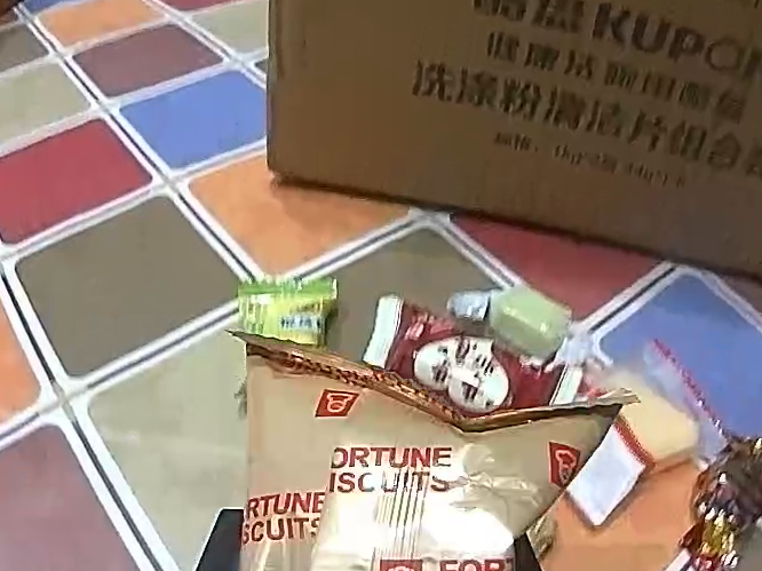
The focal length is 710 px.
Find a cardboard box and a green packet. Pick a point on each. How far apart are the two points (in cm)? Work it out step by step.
Cardboard box: at (537, 14), depth ≈ 19.6 cm
Green packet: at (270, 309), depth ≈ 21.3 cm
Difference across the image ≈ 12.3 cm
Depth difference = 21.3 − 19.6 = 1.7 cm
Straight-line distance = √(difference across the image² + depth difference²) = √(12.3² + 1.7²) = 12.4 cm
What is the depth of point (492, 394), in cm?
19.1
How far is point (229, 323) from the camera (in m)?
0.224
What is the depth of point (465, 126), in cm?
23.3
